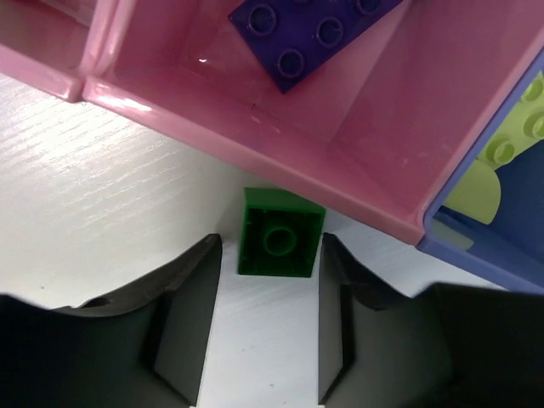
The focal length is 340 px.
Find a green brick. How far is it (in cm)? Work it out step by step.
Pixel: (282, 221)
Opposite edges: (243, 230), (319, 237)
Size in the image = √((319 - 243)² + (237 - 230)²) = 76 px
Physical size ≈ 3.0 cm
Distance = focal length · physical size / size in the image = 340 · 3.0 / 76 = 13.4 cm
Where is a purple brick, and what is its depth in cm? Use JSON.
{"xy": [293, 36], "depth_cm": 11.5}
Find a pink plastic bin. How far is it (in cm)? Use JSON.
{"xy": [367, 139], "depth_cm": 11.4}
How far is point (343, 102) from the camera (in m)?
0.13
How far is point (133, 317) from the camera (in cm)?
6.8
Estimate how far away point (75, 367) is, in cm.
5.5
